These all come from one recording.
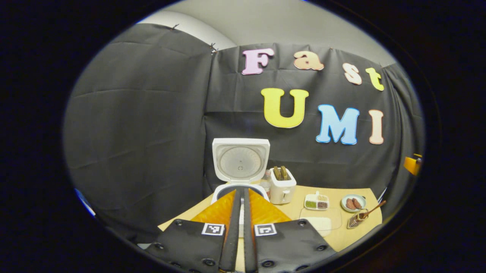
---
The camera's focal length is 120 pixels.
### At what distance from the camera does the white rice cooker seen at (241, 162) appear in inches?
about 23.9 in

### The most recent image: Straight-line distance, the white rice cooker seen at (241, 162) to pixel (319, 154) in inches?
about 25.7 in

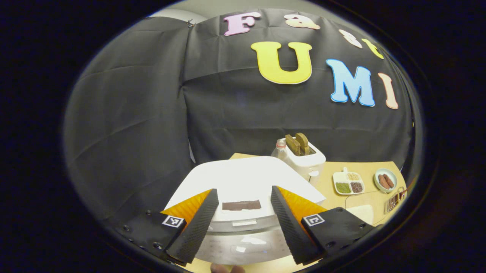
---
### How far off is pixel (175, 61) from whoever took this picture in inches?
about 25.6 in

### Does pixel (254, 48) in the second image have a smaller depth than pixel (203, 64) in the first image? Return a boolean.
true

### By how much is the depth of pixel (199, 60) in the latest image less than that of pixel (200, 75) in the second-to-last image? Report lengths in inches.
13.8 in

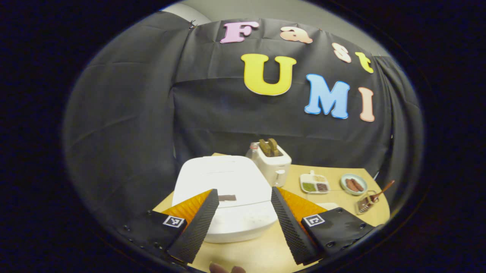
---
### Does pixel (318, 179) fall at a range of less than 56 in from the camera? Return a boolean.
true

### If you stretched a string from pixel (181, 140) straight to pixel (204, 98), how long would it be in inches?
about 17.6 in

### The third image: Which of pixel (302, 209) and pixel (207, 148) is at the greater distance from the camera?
pixel (207, 148)

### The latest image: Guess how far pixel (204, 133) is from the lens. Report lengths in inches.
about 35.1 in

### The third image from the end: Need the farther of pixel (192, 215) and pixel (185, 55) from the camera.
pixel (185, 55)

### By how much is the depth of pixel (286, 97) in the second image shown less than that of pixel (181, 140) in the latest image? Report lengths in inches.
12.4 in

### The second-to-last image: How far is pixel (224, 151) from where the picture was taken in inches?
about 34.7 in

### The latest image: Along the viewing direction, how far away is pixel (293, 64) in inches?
about 25.3 in

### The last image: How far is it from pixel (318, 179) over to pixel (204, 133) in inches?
about 34.1 in

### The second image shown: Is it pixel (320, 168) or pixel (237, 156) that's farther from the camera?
pixel (237, 156)

